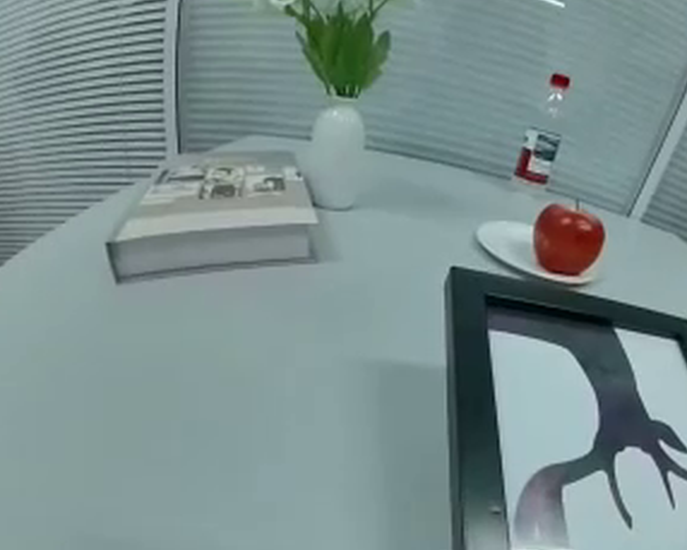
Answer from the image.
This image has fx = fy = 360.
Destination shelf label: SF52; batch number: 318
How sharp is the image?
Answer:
Slightly soft and hazy
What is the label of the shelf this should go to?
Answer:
The destination shelf label is SF52.
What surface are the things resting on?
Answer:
A plain, pale table
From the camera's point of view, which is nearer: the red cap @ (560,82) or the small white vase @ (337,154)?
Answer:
Of the red cap @ (560,82) and the small white vase @ (337,154), the shallower in depth is the small white vase.
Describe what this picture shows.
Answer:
A thick book, a white vase of flowers, a bottle with a red cap, a red apple on a white plate and a black picture frame sit on a pale table.
